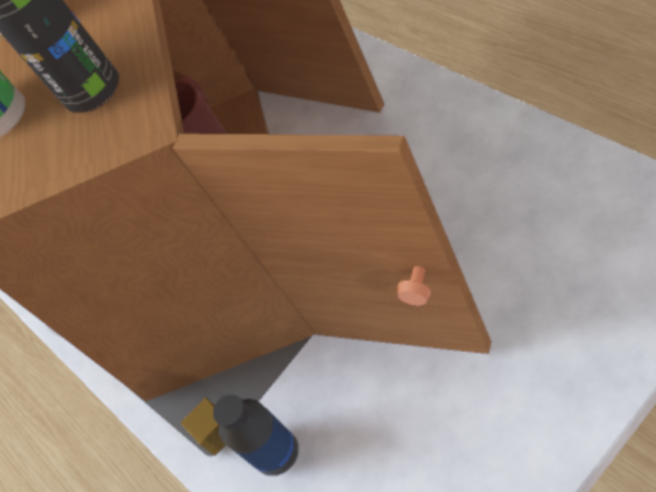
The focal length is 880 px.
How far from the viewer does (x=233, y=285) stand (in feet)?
2.757

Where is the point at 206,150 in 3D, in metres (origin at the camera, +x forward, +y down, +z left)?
(0.669, -0.072, 0.092)

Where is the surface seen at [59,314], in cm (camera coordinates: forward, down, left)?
(81.4, 6.3, 24.7)

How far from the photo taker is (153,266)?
791 millimetres

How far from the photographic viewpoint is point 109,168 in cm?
69.0

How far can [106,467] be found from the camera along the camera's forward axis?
6.449ft

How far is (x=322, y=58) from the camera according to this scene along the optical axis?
103.0cm

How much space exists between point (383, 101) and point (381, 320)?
330 mm

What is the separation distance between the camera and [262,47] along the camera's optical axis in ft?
3.514

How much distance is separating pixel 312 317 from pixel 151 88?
0.964 feet

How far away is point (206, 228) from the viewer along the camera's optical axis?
2.517 ft

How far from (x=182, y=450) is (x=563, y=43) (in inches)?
63.68

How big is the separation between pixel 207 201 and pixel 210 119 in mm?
314

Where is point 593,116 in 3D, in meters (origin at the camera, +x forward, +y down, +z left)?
(2.026, -0.296, -0.608)

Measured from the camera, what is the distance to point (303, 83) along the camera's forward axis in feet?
3.606

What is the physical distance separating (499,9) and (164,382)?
168.0cm

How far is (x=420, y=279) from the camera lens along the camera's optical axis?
73.3 centimetres
